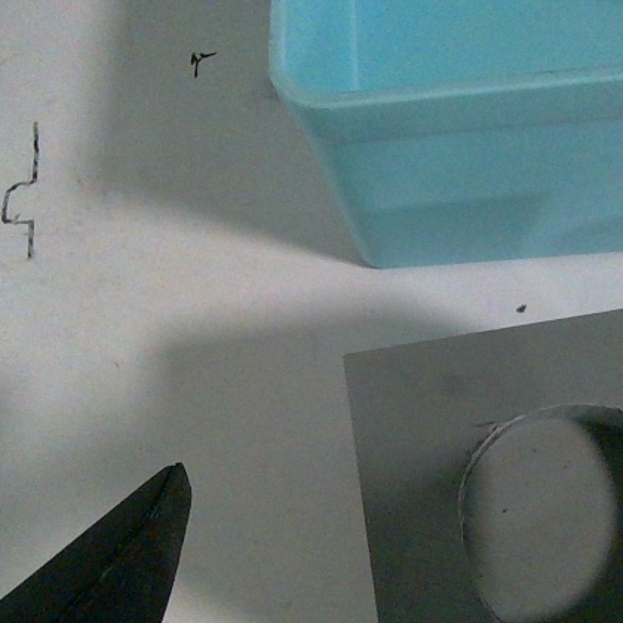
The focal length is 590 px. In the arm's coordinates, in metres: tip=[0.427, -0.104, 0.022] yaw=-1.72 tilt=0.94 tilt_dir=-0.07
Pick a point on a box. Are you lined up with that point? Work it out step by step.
Box: pixel (533, 119)
Where the gripper would land if it went straight down: (414, 492)
Gap right in the image ≈ 0.029 m
Gap up in the image ≈ 0.081 m
Image right, in the arm's axes = (cos(yaw), sin(yaw)) = (cos(-1.72), sin(-1.72)) = (-0.149, -0.989)
Image up, in the arm's axes = (-sin(yaw), cos(yaw)) = (0.989, -0.149)
Move = gap right * image right + gap up * image up = 0.029 * (-0.149, -0.989) + 0.081 * (0.989, -0.149) = (0.076, -0.041) m
New position = tip + move = (0.427, -0.104) + (0.076, -0.041) = (0.503, -0.145) m
Distance to move = sqrt(0.076^2 + (-0.041)^2) = 0.086 m
Lined up (within 0.02 m)? 0.086 >= 0.02, so no
